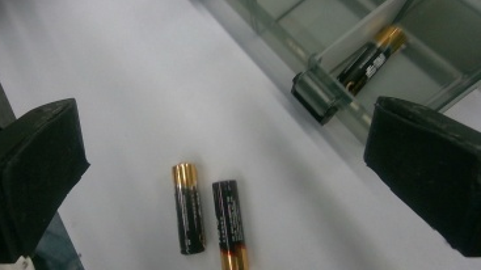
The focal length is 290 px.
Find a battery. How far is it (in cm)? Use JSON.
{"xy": [224, 188], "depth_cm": 15.6}
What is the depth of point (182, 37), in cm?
19.9
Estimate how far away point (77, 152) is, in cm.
8.4
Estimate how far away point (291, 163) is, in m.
0.16
